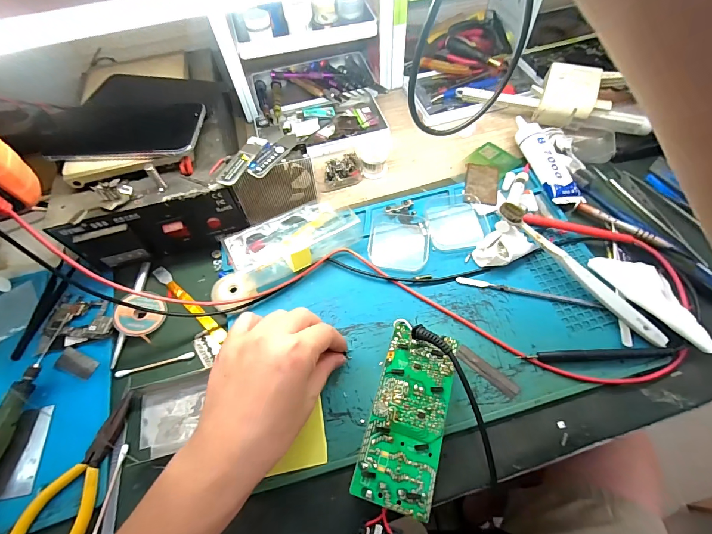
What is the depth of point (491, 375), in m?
0.295
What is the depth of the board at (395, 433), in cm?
27.1
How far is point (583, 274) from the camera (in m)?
0.314
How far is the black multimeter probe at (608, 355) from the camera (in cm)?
29.4
